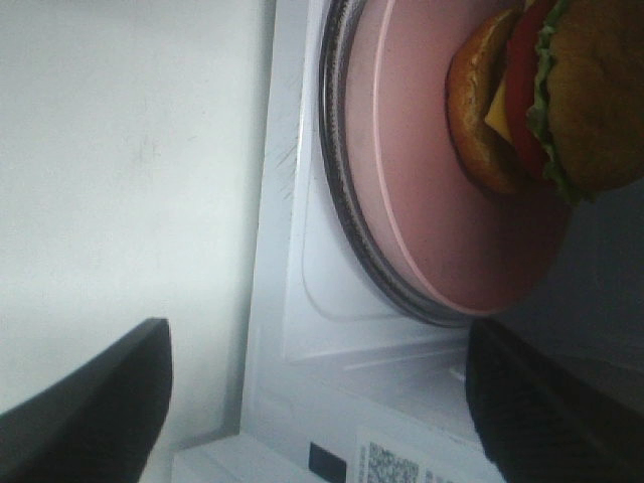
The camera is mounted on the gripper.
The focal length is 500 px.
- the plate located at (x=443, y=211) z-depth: 27.9 centimeters.
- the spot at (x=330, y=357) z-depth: 24.7 centimeters.
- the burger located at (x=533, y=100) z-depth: 24.1 centimeters.
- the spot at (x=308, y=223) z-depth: 24.0 centimeters.
